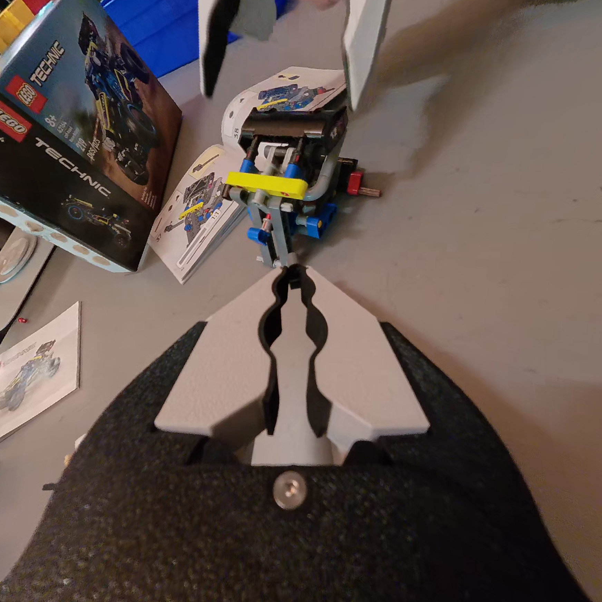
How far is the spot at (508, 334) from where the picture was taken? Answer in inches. About 5.4 in
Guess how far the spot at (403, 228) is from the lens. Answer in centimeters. About 18.2 cm
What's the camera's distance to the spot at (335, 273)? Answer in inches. About 7.4 in
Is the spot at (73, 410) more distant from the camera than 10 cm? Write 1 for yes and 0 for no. 1
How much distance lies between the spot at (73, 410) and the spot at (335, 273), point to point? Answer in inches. About 9.8 in
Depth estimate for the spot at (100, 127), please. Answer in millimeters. About 252 mm
